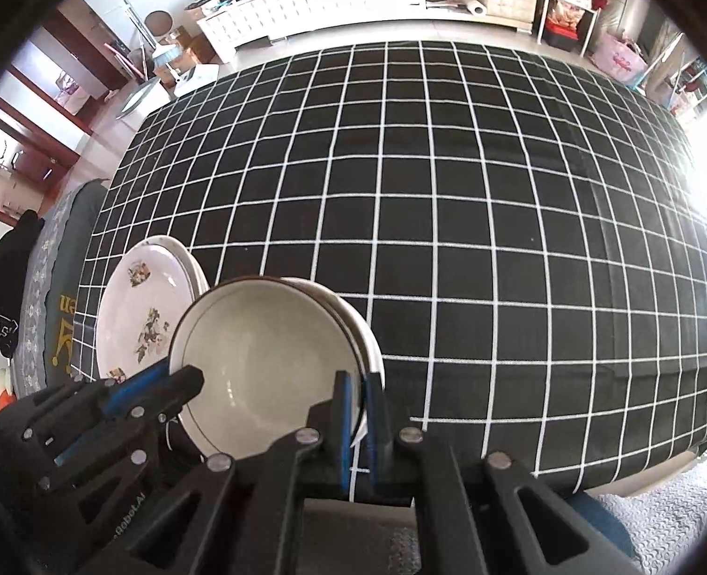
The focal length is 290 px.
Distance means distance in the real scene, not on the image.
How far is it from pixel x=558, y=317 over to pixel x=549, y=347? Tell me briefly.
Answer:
The Euclidean distance from pixel x=558, y=317 to pixel x=549, y=347 measures 1.1 inches.
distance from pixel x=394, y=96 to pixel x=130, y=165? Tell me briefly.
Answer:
Between pixel x=394, y=96 and pixel x=130, y=165, the distance is 18.3 inches.
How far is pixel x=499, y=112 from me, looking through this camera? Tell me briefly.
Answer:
In camera coordinates, pixel x=499, y=112 has a depth of 10.0 inches.
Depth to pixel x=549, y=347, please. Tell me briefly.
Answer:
By my estimate, pixel x=549, y=347 is 7.5 inches from the camera.
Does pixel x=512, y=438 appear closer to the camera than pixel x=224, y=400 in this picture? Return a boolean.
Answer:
False
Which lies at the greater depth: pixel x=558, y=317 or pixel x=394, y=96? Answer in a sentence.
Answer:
Out of pixel x=558, y=317 and pixel x=394, y=96, the one further from the camera is pixel x=394, y=96.
